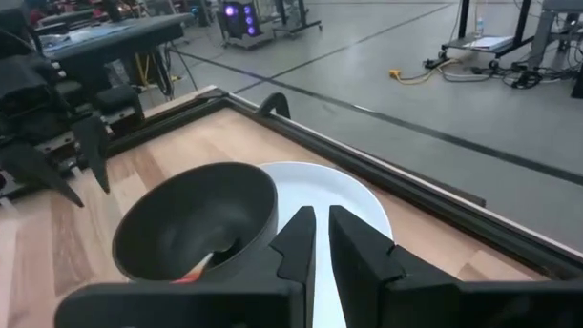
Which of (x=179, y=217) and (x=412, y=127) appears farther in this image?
(x=412, y=127)

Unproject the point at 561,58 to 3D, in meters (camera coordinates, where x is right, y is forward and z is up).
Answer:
(2.178, 2.479, 0.851)

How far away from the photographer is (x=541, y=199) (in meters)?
1.378

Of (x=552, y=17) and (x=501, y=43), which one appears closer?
(x=552, y=17)

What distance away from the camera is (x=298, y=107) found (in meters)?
2.694

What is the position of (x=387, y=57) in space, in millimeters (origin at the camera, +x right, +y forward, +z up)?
(1011, 3247, 1116)

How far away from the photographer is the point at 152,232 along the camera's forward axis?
30.2 centimetres

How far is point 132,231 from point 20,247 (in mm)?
250

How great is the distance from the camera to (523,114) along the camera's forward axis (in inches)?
77.98

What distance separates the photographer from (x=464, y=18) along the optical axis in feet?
9.416

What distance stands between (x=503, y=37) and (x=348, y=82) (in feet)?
4.624

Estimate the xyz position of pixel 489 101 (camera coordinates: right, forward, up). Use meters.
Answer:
(1.405, 2.190, 0.444)

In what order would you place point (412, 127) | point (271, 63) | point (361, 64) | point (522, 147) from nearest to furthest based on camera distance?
point (522, 147) < point (412, 127) < point (361, 64) < point (271, 63)

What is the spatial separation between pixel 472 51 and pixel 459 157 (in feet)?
4.855

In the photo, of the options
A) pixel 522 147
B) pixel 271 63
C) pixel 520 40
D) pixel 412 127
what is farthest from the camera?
pixel 271 63

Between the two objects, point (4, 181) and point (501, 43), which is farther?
point (501, 43)

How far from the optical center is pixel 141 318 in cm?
3.6

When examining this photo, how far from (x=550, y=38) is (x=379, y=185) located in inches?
110.46

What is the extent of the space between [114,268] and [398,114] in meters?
2.211

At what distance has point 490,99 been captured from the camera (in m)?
2.212

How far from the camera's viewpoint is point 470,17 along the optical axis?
10.412ft

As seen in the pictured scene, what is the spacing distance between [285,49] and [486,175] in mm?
3271

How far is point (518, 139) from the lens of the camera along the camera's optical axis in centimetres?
178.8
